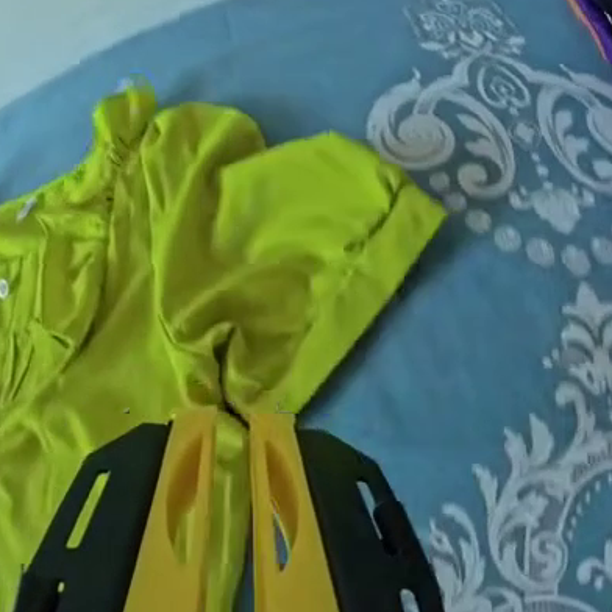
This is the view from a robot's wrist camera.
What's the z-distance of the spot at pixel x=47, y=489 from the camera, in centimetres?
The depth is 30.6 cm.
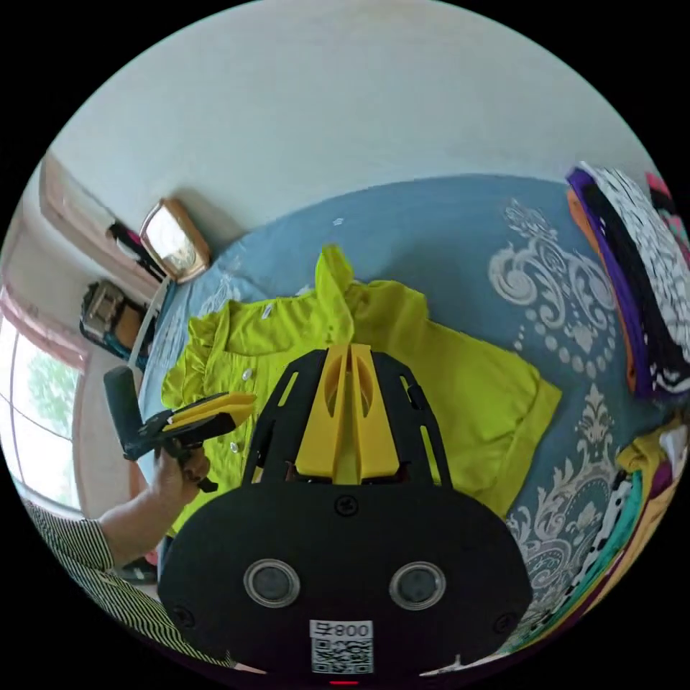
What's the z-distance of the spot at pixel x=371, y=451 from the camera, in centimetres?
The depth is 6.4 cm.
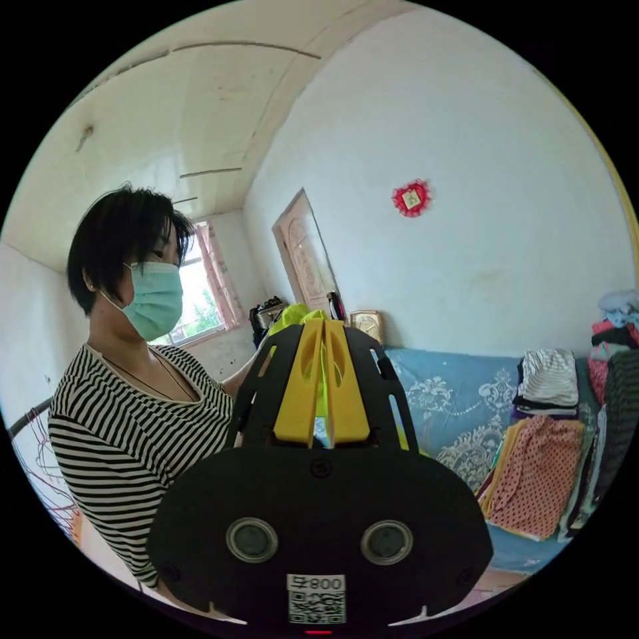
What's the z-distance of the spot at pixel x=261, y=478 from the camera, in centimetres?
The depth is 4.0 cm.
